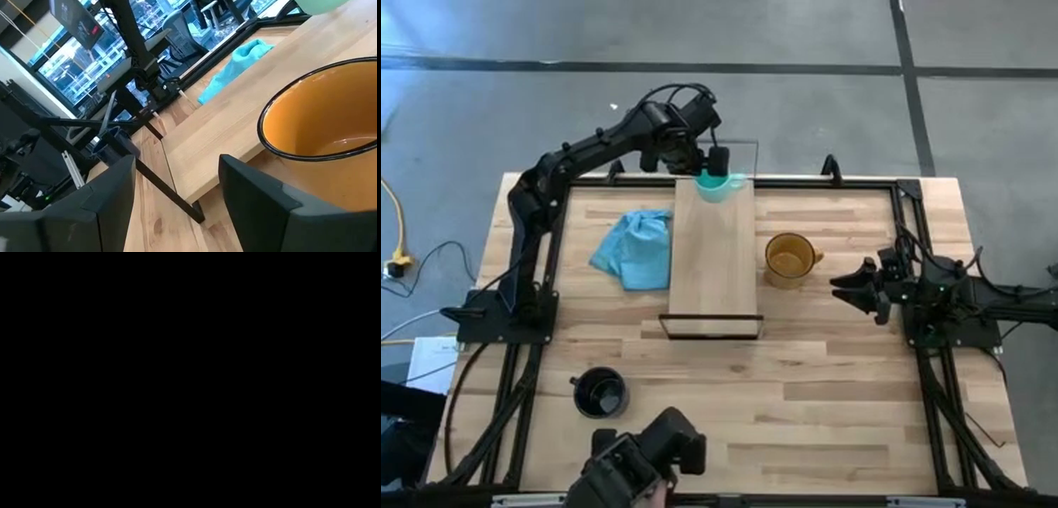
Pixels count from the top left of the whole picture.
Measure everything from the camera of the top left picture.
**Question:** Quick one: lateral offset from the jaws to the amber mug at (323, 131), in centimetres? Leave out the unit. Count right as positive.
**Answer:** 16.1

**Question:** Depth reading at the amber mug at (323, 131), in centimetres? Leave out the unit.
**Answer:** 23.5

